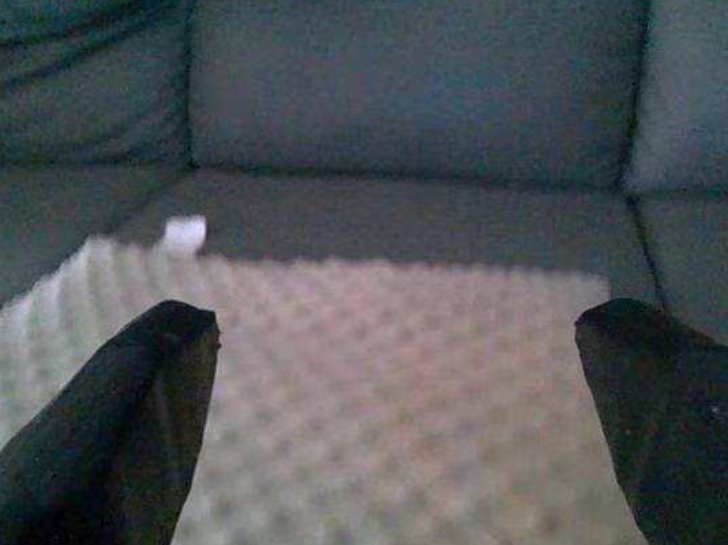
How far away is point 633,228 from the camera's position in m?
0.553

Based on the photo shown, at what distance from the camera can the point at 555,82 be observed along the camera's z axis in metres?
0.606

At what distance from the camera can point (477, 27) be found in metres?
0.612

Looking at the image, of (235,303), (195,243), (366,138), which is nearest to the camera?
(235,303)

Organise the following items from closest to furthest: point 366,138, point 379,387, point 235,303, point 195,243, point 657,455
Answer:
1. point 657,455
2. point 379,387
3. point 235,303
4. point 195,243
5. point 366,138

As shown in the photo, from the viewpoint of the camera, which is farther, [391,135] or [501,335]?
[391,135]

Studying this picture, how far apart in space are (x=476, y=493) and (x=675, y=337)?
183mm

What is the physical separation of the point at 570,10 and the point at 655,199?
0.220 metres

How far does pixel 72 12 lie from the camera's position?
2.327 ft

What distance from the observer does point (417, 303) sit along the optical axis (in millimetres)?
372

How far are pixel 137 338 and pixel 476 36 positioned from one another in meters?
0.616

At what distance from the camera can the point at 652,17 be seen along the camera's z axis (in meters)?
0.584

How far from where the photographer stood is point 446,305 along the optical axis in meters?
0.367

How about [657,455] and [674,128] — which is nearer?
[657,455]

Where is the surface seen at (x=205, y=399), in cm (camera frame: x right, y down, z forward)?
(-2.7, 2.2, 9.4)

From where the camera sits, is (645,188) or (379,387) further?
(645,188)

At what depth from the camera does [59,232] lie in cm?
61.5

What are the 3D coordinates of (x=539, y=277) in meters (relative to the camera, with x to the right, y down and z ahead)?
(0.124, 0.004, 0.396)

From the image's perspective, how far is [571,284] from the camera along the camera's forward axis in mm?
390

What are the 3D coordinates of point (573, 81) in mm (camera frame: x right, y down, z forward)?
(224, -205, 603)

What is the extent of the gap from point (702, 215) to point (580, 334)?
542 millimetres

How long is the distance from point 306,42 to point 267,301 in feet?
1.309

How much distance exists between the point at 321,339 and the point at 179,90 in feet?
1.756
